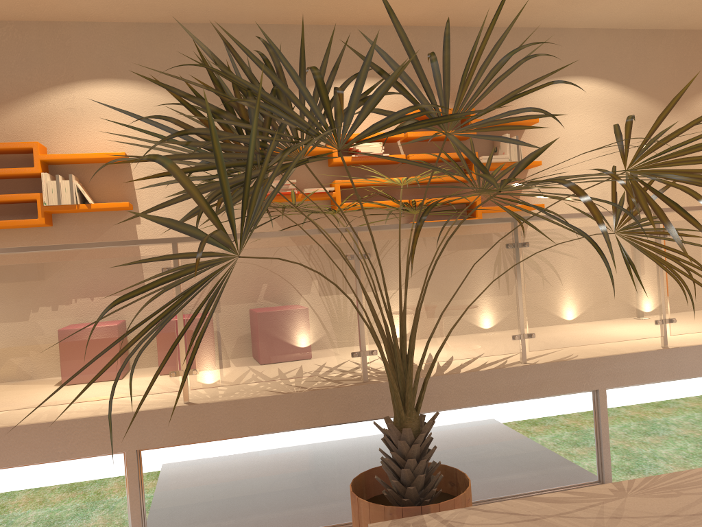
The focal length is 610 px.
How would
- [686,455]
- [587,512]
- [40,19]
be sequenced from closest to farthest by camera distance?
1. [587,512]
2. [686,455]
3. [40,19]

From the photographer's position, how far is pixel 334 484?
3.45 metres

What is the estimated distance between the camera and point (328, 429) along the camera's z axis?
344 cm

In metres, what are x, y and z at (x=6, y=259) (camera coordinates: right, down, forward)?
(-2.48, -0.03, 4.38)

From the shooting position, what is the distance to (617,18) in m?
5.22

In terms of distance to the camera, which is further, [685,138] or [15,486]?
[685,138]

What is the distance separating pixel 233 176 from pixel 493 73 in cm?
112

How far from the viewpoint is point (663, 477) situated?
271 cm

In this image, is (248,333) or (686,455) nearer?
(248,333)

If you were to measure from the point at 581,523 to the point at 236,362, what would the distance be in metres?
1.87

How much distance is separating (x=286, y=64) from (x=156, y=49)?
3.34 meters

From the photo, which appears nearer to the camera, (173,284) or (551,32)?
(173,284)

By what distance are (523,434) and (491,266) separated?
104cm

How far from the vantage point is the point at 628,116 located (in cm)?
263

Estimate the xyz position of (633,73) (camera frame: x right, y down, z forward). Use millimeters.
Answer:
(2558, -1721, 5500)

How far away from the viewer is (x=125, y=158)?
2.51 metres

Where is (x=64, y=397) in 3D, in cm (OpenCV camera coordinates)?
(-148, 69, 314)

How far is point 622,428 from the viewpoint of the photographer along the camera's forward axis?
3.85 m

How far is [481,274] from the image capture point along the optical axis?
364cm

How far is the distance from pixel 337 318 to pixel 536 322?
1239mm

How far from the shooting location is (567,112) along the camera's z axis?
5.35 metres

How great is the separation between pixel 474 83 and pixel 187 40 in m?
3.07

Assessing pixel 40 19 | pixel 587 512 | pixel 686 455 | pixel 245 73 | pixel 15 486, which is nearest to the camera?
pixel 245 73
